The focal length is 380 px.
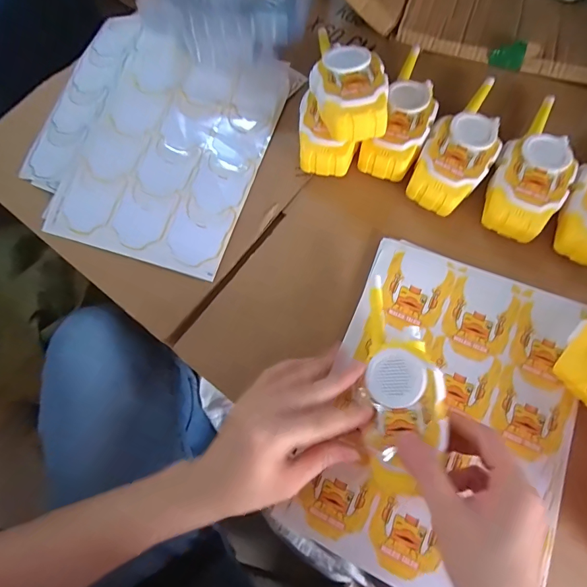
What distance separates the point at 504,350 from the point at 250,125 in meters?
0.347

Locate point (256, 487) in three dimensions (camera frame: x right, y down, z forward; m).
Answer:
(-0.025, 0.134, 0.264)

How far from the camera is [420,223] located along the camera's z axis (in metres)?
0.378

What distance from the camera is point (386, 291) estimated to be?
0.354m

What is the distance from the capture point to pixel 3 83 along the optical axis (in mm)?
995

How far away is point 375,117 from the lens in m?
0.326

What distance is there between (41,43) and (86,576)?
1332mm

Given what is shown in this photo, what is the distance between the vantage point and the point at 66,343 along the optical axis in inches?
14.78

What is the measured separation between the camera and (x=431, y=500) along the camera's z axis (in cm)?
25.1

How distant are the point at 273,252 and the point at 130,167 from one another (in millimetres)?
179

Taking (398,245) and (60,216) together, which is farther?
(60,216)

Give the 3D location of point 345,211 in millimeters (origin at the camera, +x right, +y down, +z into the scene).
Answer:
(54, -84, 390)

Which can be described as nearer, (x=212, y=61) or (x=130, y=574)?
(x=130, y=574)

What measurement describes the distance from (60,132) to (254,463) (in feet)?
1.387

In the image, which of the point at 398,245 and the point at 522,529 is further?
the point at 398,245

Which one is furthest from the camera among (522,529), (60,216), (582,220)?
(60,216)

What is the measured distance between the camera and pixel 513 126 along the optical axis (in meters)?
0.418

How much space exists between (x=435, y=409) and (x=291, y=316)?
150 mm

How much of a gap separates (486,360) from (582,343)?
0.072 m

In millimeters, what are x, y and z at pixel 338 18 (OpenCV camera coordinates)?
(56, -348, 481)

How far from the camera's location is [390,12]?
17.55 inches

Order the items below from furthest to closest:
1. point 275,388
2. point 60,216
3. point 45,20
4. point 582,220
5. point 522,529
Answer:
point 45,20 > point 60,216 > point 582,220 > point 275,388 > point 522,529

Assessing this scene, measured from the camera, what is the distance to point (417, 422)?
10.84 inches
